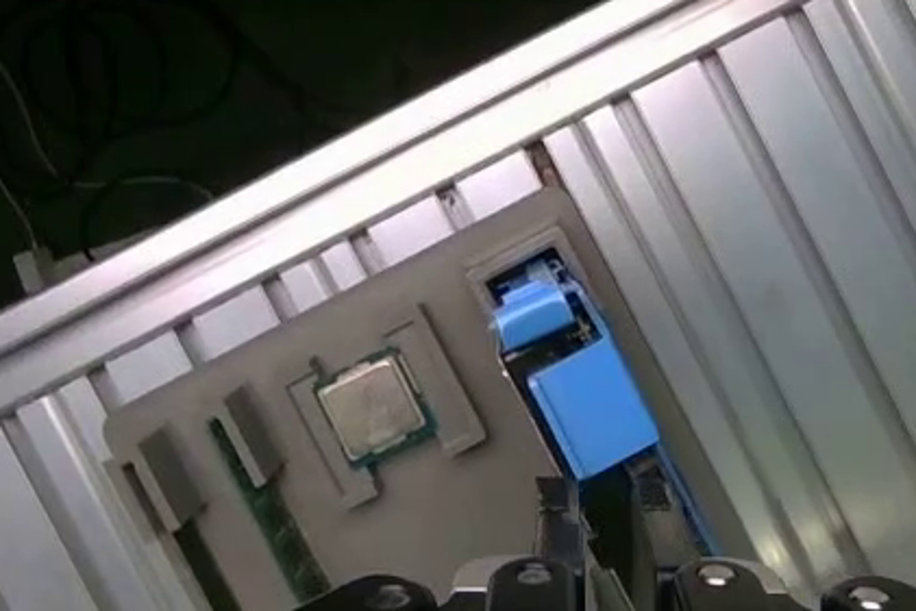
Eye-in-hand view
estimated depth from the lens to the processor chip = 13 inches.
